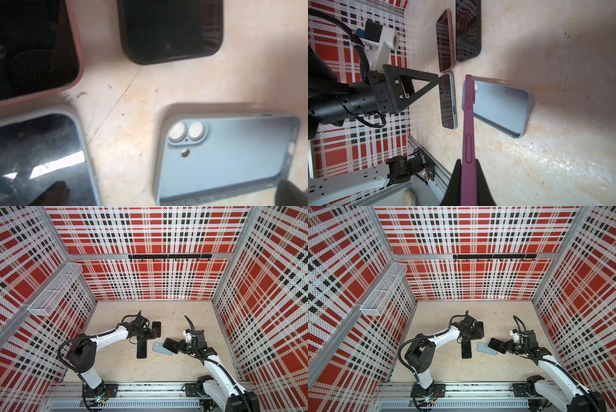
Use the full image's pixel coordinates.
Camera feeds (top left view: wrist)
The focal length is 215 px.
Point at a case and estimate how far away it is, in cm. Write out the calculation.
Pixel: (222, 157)
Opposite edges: (226, 113), (227, 197)
Span in the image = √((227 − 226)² + (197 − 113)²) = 84 px
Actual span ≈ 7.9 cm
Distance from the camera = focal length × actual span ÷ span in the image = 215 × 7.9 ÷ 84 = 20.2 cm
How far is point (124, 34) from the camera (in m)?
0.129
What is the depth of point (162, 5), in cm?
13.5
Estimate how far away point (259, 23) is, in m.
0.182
